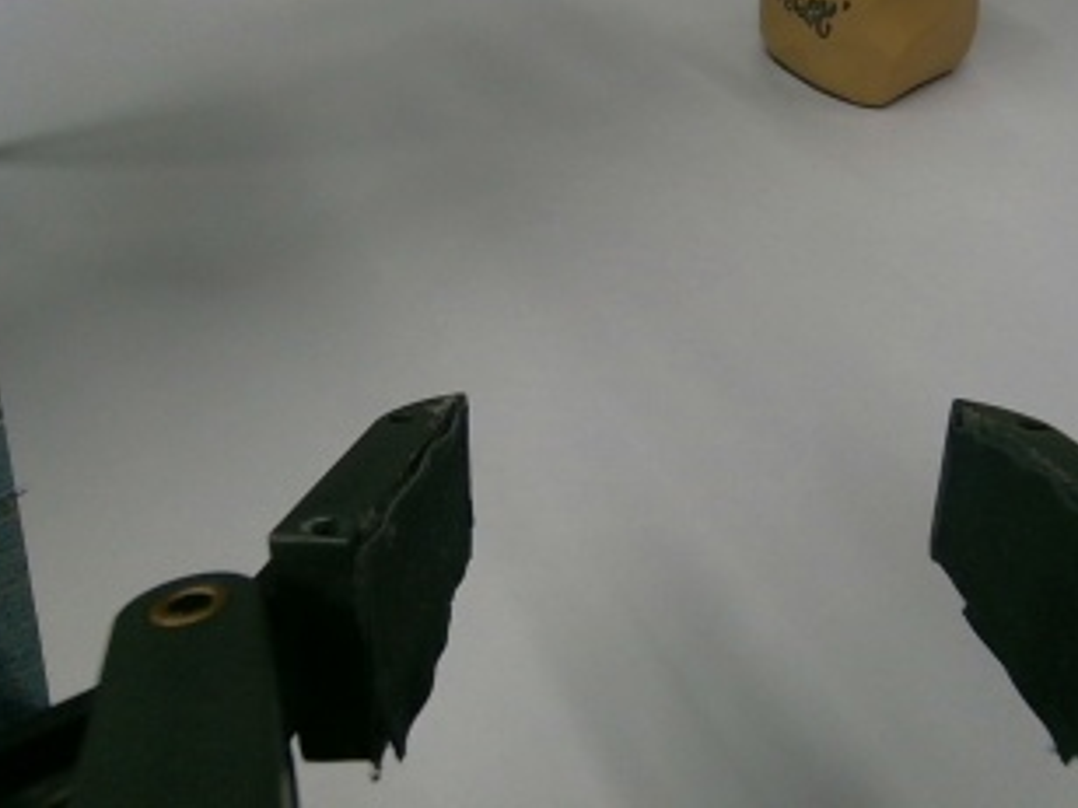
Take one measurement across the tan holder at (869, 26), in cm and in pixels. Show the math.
Physical size ≈ 7.7 cm
Edges: (764, 38), (971, 38)
Size in the image = 971 − 764 = 207 px
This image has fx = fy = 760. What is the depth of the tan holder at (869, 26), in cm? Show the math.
Distance = focal length × physical size / size in the image = 760 × 7.7 / 207 = 28.3 cm
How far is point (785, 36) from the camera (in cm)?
29.7
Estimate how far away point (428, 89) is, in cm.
34.4
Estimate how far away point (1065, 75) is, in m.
0.294
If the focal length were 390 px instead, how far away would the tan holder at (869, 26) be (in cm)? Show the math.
Distance = focal length × physical size / size in the image = 390 × 7.7 / 207 = 14.5 cm
